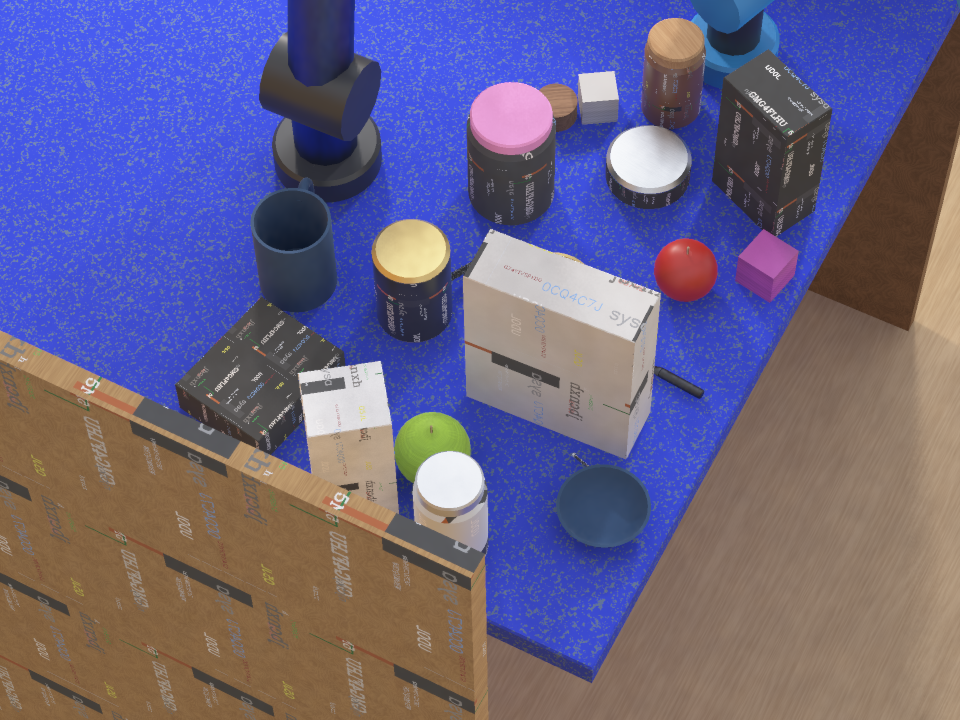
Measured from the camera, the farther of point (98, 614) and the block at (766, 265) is the block at (766, 265).
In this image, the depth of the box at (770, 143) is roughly 2.38 meters.
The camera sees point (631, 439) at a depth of 2.34 meters.
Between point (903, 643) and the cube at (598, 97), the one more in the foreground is the cube at (598, 97).
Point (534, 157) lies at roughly 2.41 meters from the camera.
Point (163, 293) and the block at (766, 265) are 0.59 meters apart.
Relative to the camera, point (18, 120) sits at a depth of 2.58 meters.
